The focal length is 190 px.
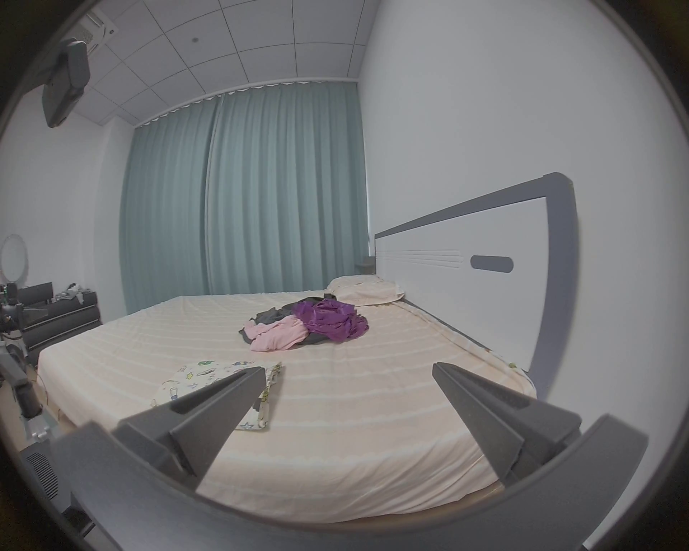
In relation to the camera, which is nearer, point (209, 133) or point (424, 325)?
point (424, 325)

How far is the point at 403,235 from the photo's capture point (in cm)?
104.7

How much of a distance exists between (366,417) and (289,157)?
7.122 ft

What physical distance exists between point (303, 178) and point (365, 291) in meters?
1.420

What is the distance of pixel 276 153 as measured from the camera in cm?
170.1

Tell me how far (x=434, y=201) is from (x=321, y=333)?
2.259ft

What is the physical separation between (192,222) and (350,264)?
1821 millimetres

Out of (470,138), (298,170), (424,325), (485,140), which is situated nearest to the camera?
(485,140)

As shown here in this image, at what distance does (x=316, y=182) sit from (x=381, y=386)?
1904mm

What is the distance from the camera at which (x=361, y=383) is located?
42.0 centimetres

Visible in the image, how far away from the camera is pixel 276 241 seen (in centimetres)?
181.2

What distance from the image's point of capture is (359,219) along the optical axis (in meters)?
1.936

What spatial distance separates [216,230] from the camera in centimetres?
170.9

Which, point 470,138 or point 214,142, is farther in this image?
point 214,142

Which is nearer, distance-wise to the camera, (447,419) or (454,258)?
(447,419)

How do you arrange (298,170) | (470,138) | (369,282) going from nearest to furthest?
1. (470,138)
2. (369,282)
3. (298,170)

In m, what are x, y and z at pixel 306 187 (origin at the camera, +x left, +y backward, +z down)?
(0.382, -1.792, -0.917)

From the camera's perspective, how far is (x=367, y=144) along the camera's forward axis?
5.529 feet

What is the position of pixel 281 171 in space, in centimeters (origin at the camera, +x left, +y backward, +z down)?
(65.0, -173.5, -109.8)

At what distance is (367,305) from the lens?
1.043 meters

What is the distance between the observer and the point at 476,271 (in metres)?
0.487

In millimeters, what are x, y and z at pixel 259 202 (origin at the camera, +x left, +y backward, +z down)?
(867, -1747, -757)

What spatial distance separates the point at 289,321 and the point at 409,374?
1.397 ft
